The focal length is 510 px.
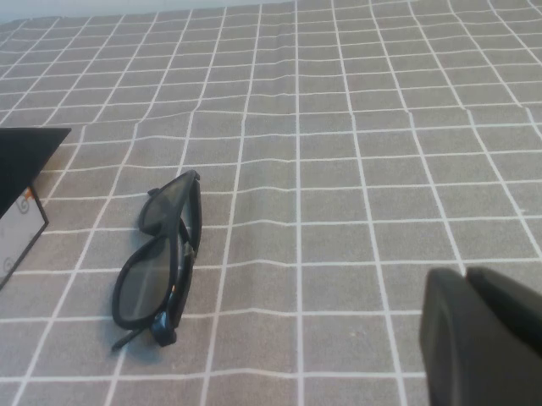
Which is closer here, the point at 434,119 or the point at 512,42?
the point at 434,119

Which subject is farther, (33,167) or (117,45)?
(117,45)

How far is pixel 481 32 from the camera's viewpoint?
2.013 feet

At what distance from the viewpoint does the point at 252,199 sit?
39.4 cm

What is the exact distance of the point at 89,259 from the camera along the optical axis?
0.35 meters

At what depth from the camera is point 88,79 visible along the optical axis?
0.60 metres

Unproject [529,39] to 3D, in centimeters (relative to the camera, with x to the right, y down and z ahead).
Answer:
(29.6, -19.9, 58.9)

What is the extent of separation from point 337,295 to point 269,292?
4.2cm

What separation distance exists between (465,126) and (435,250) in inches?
6.55

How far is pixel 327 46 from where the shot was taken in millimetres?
618

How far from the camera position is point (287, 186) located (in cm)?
40.3

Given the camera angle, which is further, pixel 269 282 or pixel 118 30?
pixel 118 30

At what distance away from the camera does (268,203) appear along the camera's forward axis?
0.39m

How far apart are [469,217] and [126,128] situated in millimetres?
321

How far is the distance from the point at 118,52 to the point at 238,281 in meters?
0.45

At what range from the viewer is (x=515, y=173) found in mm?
396

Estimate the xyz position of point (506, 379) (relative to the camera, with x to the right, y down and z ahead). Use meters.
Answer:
(0.029, 0.021, 0.065)

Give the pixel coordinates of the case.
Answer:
[19, 172]
